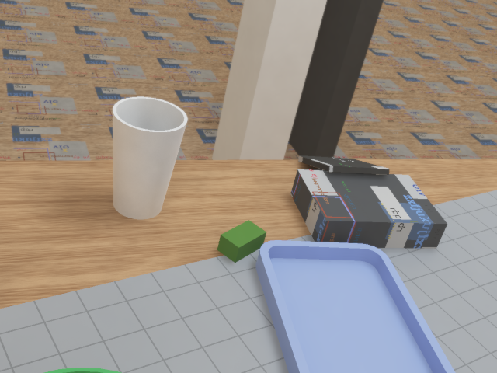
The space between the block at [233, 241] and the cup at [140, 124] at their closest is 0.07 meters.
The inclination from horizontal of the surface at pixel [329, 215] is 0°.
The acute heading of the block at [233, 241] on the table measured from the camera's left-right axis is 50°.
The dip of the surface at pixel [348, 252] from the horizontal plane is 90°.
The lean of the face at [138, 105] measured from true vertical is 6°.
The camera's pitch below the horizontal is 31°.
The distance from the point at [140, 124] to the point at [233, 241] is 0.15 meters.
